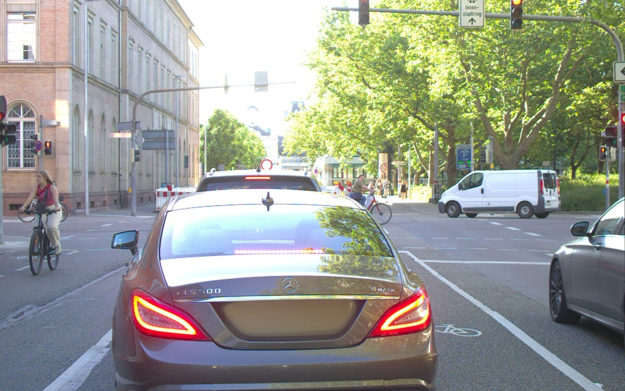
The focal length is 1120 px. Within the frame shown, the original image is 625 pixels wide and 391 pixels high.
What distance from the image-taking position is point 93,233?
30.6 meters

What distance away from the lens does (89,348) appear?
33.3ft

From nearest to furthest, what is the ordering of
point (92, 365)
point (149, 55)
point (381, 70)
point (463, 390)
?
point (463, 390) < point (92, 365) < point (149, 55) < point (381, 70)

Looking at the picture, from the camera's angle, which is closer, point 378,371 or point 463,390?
point 378,371

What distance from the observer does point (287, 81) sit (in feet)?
157

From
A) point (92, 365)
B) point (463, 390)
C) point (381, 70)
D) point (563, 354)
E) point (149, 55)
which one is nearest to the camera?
point (463, 390)

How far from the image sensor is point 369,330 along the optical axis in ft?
18.9

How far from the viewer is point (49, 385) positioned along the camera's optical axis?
8.41m

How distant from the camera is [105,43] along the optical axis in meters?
50.0

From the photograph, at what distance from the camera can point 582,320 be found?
11547mm

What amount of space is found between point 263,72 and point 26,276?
30.8 meters

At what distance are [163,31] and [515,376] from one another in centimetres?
5894

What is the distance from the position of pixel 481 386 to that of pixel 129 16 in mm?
50159

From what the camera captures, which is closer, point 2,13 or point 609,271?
point 609,271

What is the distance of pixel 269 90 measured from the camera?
47992 mm

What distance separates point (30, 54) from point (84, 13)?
322 cm

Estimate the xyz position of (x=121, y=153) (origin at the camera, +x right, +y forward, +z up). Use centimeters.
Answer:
(-917, 5409, 182)

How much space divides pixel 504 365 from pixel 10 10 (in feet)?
126

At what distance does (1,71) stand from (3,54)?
686mm

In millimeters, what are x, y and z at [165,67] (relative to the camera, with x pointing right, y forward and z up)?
(-8969, 69067, 7607)

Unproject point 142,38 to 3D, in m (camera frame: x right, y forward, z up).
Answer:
(-8.85, 58.76, 8.01)

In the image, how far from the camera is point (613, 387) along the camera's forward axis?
8.30 metres

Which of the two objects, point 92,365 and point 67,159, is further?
point 67,159
